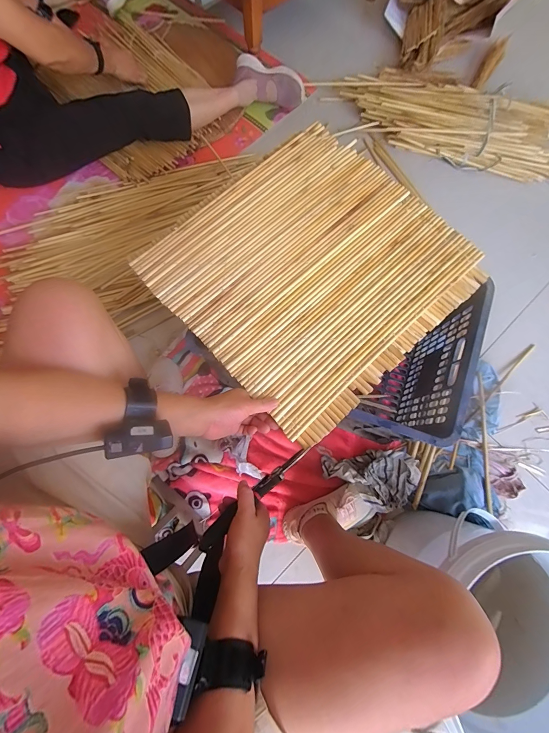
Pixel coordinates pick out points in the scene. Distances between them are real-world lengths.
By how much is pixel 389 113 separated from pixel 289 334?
986 mm

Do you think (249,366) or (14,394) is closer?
(14,394)

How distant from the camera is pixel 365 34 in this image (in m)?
1.38

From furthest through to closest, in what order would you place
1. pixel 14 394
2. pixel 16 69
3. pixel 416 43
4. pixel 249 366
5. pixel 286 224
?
pixel 416 43 → pixel 16 69 → pixel 286 224 → pixel 249 366 → pixel 14 394

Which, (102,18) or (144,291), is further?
(102,18)

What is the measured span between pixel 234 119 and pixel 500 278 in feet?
3.30

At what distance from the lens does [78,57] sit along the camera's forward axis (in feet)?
2.55

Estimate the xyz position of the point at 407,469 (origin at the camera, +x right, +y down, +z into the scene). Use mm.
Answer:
(298, 230, 688)

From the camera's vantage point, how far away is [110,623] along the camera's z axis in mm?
233

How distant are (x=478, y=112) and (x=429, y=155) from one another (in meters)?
0.18

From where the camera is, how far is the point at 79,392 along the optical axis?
33.7 centimetres

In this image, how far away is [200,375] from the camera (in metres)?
0.82

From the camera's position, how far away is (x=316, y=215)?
590mm

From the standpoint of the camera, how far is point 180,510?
2.320ft

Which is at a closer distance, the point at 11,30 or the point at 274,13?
the point at 11,30

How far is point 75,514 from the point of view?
11.11 inches

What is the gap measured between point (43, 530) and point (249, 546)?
0.746ft

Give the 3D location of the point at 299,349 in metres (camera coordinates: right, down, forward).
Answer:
(0.043, -0.028, 0.522)

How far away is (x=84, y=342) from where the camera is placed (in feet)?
1.26

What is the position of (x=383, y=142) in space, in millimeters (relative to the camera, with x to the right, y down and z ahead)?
(365, -752, 1034)

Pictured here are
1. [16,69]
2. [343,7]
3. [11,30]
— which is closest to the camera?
[11,30]

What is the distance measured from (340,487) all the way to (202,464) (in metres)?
0.33

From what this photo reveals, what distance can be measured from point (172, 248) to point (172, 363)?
0.34 meters
